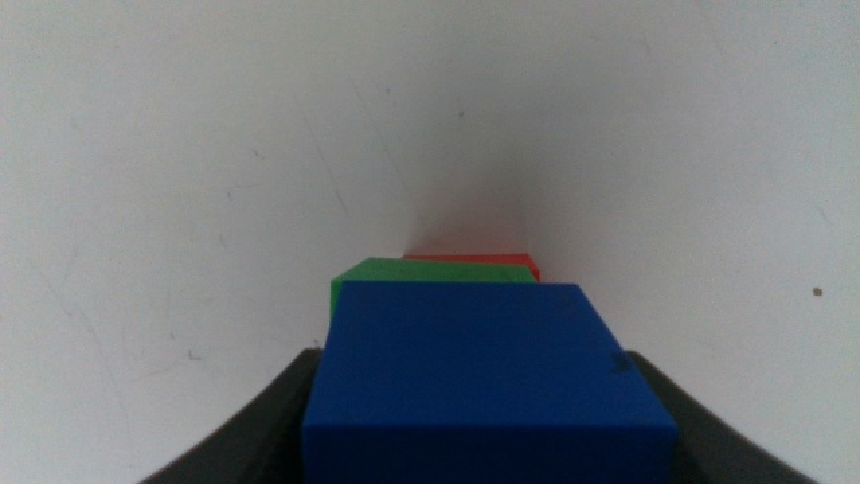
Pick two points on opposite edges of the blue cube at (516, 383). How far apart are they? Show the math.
True span: about 5.5 cm
Endpoints: (315, 383), (644, 383)
Span in the image = 644 - 315 = 329 px
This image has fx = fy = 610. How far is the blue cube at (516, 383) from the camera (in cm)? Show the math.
Distance from the camera = focal length * true span / span in the image = 610 * 5.5 / 329 = 10.2 cm
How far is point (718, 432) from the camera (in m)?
0.09
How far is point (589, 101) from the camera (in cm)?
23.3
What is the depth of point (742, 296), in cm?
23.4
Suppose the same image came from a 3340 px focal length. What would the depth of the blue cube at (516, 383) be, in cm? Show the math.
Distance from the camera = focal length * true span / span in the image = 3340 * 5.5 / 329 = 55.8 cm
